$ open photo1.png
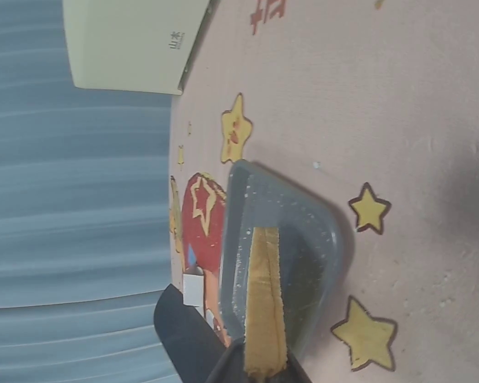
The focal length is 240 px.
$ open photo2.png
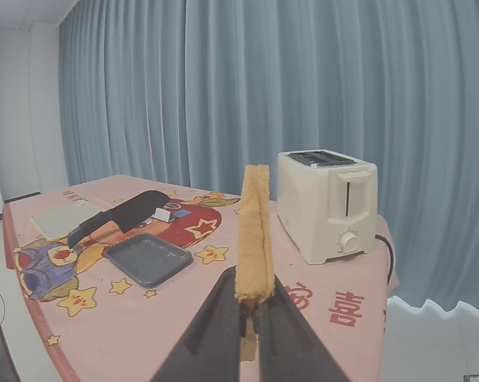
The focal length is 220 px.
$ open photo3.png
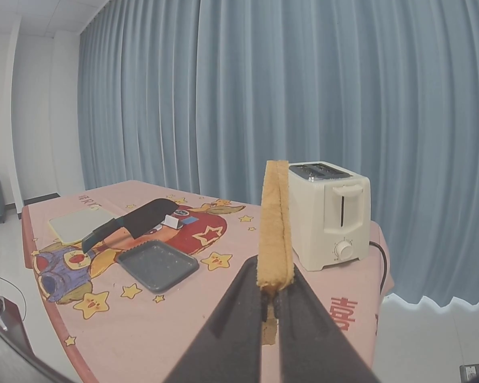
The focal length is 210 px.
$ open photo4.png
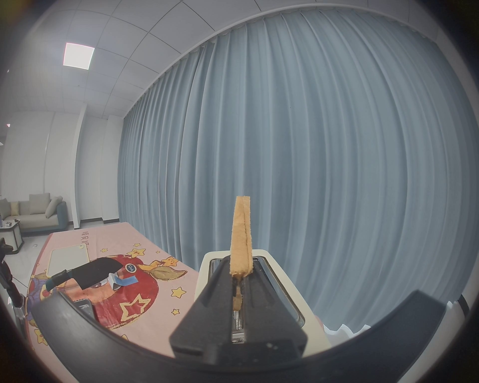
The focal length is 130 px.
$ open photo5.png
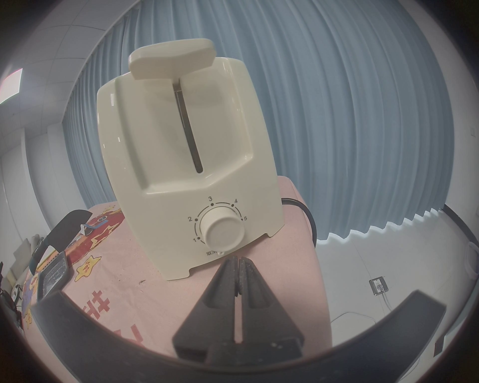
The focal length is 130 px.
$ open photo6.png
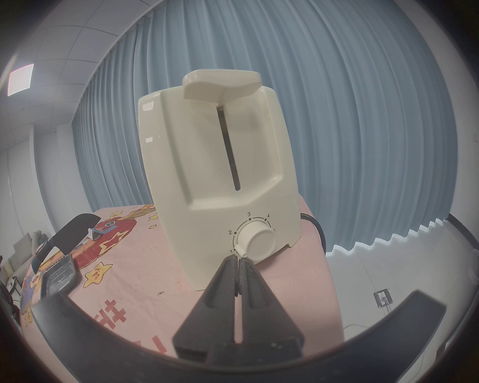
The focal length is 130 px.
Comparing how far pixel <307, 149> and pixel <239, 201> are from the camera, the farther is pixel <307, 149>.
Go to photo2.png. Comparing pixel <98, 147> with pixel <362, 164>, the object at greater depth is pixel <98, 147>.
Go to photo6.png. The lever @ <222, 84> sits 55 mm from the camera.
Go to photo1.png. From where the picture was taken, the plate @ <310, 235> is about 112 mm away.
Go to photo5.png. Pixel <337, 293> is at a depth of 527 mm.
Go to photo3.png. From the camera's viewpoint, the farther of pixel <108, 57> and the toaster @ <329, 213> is pixel <108, 57>.
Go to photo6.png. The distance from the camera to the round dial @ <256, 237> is 85 mm.
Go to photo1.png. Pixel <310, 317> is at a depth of 109 mm.
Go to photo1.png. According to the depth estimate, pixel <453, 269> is 55 mm from the camera.
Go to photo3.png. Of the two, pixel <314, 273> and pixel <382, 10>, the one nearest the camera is pixel <314, 273>.
